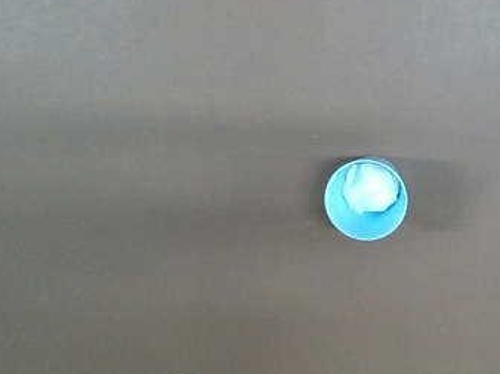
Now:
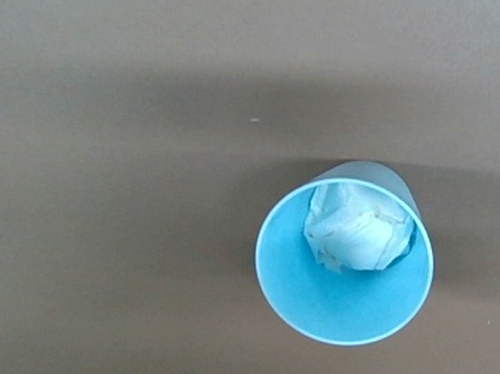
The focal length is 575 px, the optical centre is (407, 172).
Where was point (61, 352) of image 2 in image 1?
[203, 270]
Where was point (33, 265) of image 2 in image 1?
[191, 219]
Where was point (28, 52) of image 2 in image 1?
[196, 104]
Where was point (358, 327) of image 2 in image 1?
[372, 233]
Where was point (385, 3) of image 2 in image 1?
[381, 75]
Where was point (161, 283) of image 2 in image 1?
[262, 227]
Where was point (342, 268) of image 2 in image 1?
[362, 211]
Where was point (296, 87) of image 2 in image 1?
[336, 118]
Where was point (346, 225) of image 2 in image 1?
[364, 188]
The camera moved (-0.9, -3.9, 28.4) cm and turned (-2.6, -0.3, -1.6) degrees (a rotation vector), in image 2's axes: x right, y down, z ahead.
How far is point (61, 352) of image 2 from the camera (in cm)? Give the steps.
In image 1: (203, 270)
Lens distortion: small
With the camera's turn undone = (203, 270) rotated by (2.6, 0.3, 1.6) degrees = (205, 238)
Disparity in x = 205 − 61 = 144 px
Pixels from centre = 205 − 407 = -202 px
Depth = (focal length × move right − pixels from centre × move ahead) ÷ disparity = (575 × (-0.9) − (-202) × 28.4) ÷ 144 = (-517.5 − (-5736.8)) ÷ 144 = 5219.3 ÷ 144 = 36.2 cm
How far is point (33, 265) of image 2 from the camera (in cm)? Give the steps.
In image 1: (191, 219)
Lens distortion: too large to triangulate
Depth ≈ 34.0 cm
